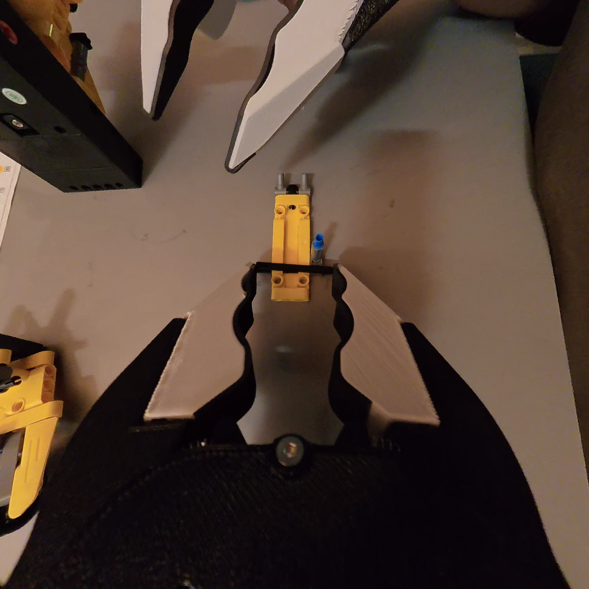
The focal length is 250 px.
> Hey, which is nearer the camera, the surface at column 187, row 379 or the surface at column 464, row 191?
the surface at column 187, row 379
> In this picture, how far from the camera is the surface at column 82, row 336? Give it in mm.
156 mm
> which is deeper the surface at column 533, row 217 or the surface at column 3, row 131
the surface at column 533, row 217
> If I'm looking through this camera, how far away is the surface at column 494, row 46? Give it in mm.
200 mm
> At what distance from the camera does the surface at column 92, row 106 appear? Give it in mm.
139 mm
